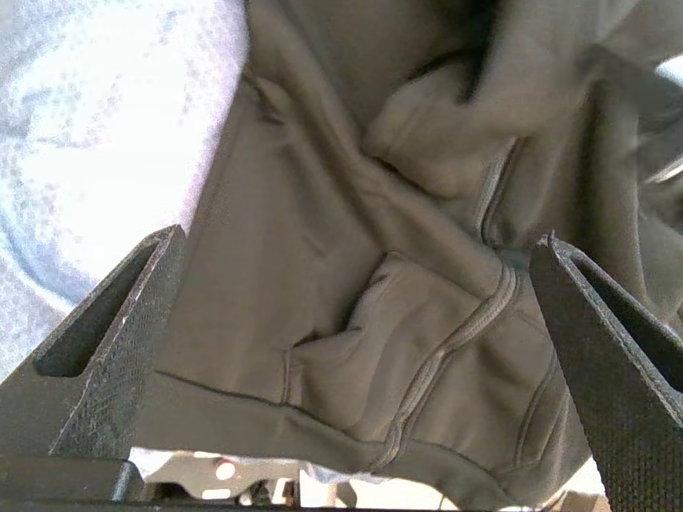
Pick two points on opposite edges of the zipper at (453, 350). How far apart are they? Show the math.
Physical span ≈ 18.9 cm
Endpoints: (385, 443), (513, 269)
Apparent span = sqrt((513 - 385)^2 + (443 - 269)^2) = 216 px
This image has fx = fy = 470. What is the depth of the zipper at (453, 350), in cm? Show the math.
Distance from the camera = focal length * physical span / apparent span = 470 * 18.9 / 216 = 41.1 cm
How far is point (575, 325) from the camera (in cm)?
10.0
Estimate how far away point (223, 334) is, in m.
0.320
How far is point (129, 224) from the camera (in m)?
0.306
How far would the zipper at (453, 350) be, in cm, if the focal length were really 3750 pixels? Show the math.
Distance from the camera = focal length * physical span / apparent span = 3750 * 18.9 / 216 = 328.1 cm
